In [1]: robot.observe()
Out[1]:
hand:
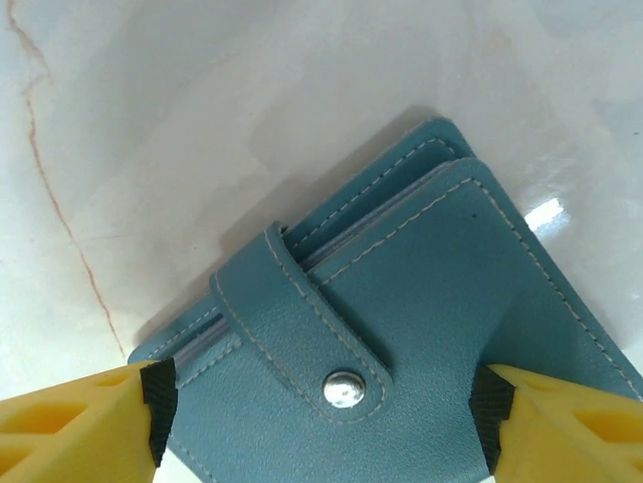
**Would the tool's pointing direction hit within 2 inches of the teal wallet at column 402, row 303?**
yes

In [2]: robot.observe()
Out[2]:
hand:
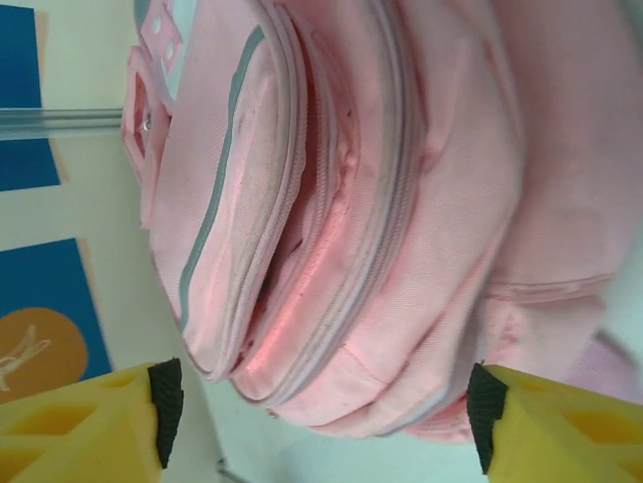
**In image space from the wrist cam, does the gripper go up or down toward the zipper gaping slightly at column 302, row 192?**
up

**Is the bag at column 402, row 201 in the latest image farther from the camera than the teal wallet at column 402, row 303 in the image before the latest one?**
yes

